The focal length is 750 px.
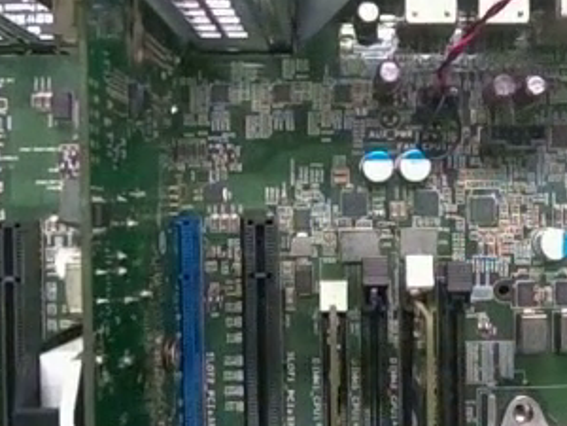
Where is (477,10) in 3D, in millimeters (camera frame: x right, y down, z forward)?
(48, -50, 182)

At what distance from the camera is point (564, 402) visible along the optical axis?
19.0 centimetres

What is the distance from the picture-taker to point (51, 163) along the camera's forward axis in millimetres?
203

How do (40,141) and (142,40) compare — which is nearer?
(142,40)

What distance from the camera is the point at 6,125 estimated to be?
0.20 m

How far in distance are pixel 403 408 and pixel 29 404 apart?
95 mm

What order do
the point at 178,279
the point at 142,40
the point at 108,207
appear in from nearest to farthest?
the point at 108,207 < the point at 142,40 < the point at 178,279

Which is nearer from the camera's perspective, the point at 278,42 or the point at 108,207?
the point at 108,207

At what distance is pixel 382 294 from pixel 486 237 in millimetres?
34

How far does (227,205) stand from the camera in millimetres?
199

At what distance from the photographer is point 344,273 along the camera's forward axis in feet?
0.64

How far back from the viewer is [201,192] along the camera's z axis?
199 millimetres

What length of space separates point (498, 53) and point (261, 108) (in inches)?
2.50

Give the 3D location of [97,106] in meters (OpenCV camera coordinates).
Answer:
(-0.031, -0.018, 0.134)

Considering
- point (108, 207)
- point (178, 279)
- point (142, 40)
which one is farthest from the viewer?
point (178, 279)

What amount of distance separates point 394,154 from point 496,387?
0.220 feet

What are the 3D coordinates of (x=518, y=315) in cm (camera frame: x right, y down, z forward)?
(6.1, 2.7, 18.9)

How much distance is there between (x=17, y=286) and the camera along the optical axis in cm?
19.5

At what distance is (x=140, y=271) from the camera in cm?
15.5

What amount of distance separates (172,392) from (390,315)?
56 mm

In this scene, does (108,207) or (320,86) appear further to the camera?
(320,86)

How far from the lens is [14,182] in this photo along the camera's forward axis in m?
0.20
